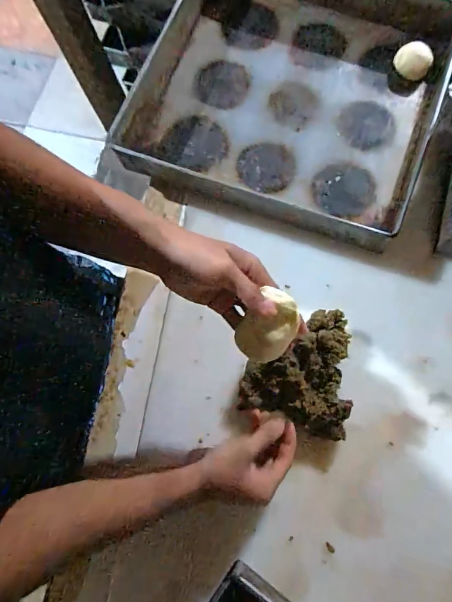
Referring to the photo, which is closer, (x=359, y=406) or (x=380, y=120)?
(x=359, y=406)

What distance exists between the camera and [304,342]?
1.516 feet

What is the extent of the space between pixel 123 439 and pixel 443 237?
1.602ft

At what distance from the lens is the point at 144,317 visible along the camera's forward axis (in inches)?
21.37

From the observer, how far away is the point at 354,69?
619mm

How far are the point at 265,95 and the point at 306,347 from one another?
42.3 cm

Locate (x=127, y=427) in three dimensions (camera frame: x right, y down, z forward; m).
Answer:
(-0.124, 0.167, 0.495)

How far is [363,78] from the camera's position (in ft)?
2.02

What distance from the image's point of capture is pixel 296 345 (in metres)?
0.46

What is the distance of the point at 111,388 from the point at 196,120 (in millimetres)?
420

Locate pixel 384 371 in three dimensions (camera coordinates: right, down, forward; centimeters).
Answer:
(21.1, 9.8, 48.0)

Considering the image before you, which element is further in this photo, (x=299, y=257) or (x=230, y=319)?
(x=299, y=257)

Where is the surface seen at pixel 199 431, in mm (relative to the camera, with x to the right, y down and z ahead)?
(-32, 169, 479)

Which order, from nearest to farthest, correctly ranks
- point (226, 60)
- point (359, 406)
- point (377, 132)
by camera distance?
point (359, 406), point (377, 132), point (226, 60)

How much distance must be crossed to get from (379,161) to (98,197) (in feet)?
1.36

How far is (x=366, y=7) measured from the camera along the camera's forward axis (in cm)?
61.9

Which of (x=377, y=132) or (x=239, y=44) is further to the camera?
(x=239, y=44)

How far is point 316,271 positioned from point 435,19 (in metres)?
0.44

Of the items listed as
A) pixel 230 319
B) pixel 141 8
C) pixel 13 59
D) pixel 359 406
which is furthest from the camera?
pixel 13 59

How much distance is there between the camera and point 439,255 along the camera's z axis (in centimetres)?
49.3

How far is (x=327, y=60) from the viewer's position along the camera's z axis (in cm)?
63.0

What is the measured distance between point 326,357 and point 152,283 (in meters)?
0.26

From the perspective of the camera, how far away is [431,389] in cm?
46.1
